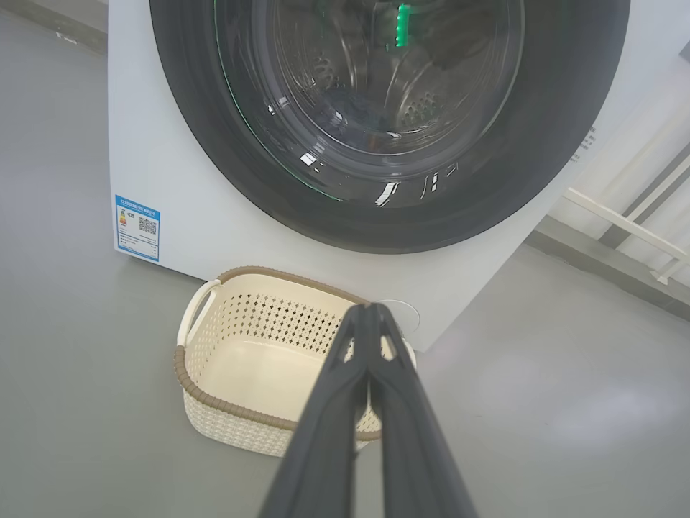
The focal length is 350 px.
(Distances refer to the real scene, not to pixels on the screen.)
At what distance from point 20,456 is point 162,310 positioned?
0.768 ft

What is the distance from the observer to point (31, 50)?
0.954m

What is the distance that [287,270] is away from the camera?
0.572 meters

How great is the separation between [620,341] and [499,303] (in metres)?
0.463

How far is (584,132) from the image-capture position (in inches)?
13.40

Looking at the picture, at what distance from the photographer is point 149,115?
1.435 feet

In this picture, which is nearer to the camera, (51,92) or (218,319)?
(218,319)

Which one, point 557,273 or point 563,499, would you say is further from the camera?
point 557,273

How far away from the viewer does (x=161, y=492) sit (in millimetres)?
401

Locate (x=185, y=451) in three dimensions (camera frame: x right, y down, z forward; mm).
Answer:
(-192, 232, 440)

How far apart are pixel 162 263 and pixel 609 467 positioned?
2.969 feet

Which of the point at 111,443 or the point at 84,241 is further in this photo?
the point at 84,241

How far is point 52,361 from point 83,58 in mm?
970

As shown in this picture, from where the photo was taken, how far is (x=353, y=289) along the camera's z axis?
0.583 m

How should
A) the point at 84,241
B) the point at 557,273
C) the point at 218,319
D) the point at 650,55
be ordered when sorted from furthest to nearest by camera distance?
the point at 557,273, the point at 84,241, the point at 218,319, the point at 650,55

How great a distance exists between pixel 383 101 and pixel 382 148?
57 millimetres

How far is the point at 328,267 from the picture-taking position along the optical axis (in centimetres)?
55.8

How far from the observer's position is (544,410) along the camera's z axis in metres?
0.686

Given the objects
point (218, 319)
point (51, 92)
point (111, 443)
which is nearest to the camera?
point (111, 443)

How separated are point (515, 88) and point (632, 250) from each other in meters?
1.535

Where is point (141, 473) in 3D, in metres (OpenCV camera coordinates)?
(-0.227, 0.241, 0.409)

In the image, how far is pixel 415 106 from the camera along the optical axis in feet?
1.387

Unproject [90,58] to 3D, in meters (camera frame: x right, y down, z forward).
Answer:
(-0.734, -0.580, 1.033)
